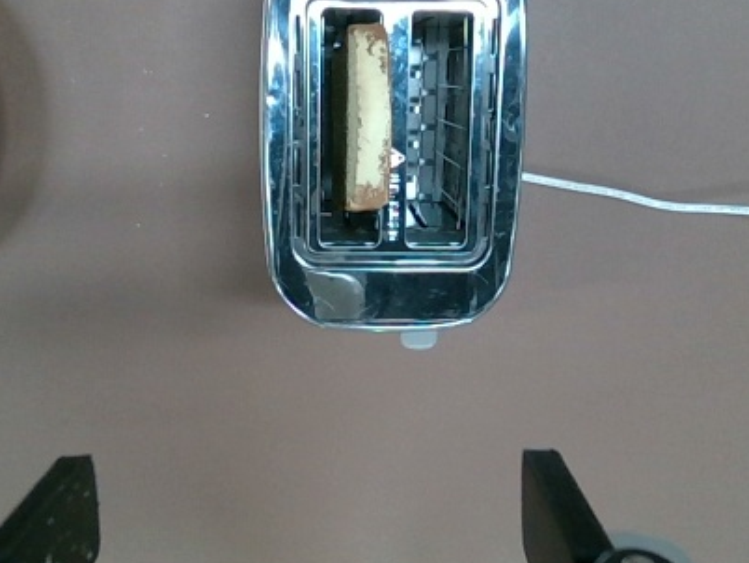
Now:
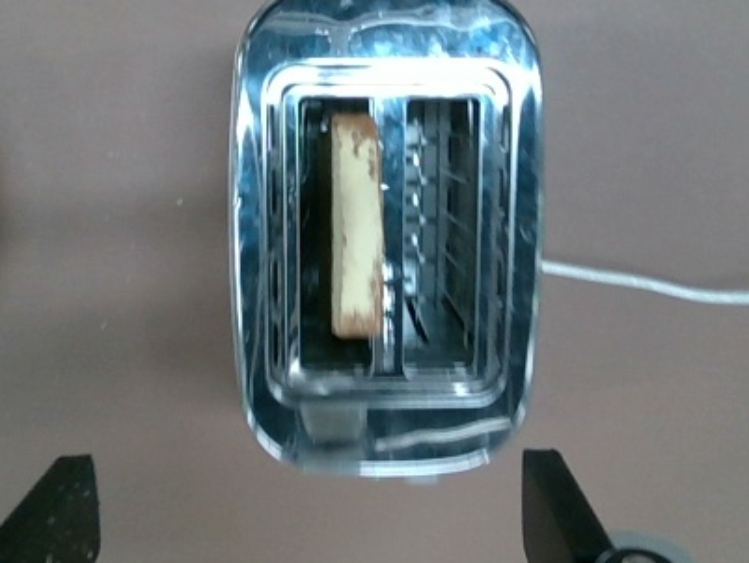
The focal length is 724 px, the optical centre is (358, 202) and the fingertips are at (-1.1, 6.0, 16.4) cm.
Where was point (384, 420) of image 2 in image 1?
[389, 282]
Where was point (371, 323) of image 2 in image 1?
[380, 193]
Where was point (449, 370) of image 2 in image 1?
[444, 243]
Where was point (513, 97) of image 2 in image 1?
[502, 11]
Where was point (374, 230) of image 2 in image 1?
[384, 114]
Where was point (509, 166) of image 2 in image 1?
[498, 71]
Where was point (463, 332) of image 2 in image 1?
[456, 221]
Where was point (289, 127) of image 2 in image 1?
[312, 35]
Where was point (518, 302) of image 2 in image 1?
[503, 185]
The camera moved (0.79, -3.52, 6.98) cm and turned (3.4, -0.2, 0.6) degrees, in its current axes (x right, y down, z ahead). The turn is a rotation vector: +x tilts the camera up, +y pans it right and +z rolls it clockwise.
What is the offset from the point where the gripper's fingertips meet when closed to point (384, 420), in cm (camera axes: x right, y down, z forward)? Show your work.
Match in image 1: (389, 282)
Lens distortion: small
With the camera's turn undone = (389, 282) rotated by (-3.4, 0.2, -0.6) degrees = (393, 325)
Disparity in y = 325 − 420 = -95 px
Pixels from centre = 325 − 202 = 123 px
Depth = (focal length × move down − pixels from centre × move ahead) / disparity = (724 × (-3.52) − 123 × 6.98) / (-95) = (-2548.48 − 858.54) / (-95) = -3407.02 / (-95) = 35.9 cm
Right of the camera = (x − centre x) × depth / focal length = (384 − 358) × 35.9 / 724 = 1.3 cm
Down from the camera = (y − centre y) × depth / focal length = (420 − 202) × 35.9 / 724 = 10.8 cm
Offset = (right, down, depth) − fingertips = (1.3, 10.8, 35.9) − (-1.1, 6.0, 16.4) = (2.4, 4.8, 19.5) cm
Is that point where the fingertips would close? no
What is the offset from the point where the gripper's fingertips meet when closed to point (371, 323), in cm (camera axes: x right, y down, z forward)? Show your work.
Match in image 1: (380, 193)
Lens distortion: small
With the camera's turn undone = (380, 193) rotated by (-3.4, 0.2, -0.6) degrees = (383, 236)
Disparity in y = 236 − 323 = -87 px
Pixels from centre = 236 − 202 = 34 px
Depth = (focal length × move down − pixels from centre × move ahead) / disparity = (724 × (-3.52) − 34 × 6.98) / (-87) = (-2548.48 − 237.32) / (-87) = -2785.8 / (-87) = 32.0 cm
Right of the camera = (x − centre x) × depth / focal length = (371 − 358) × 32.0 / 724 = 0.6 cm
Down from the camera = (y − centre y) × depth / focal length = (323 − 202) × 32.0 / 724 = 5.3 cm
Offset = (right, down, depth) − fingertips = (0.6, 5.3, 32.0) − (-1.1, 6.0, 16.4) = (1.7, -0.7, 15.6) cm
Is that point where the fingertips would close? no
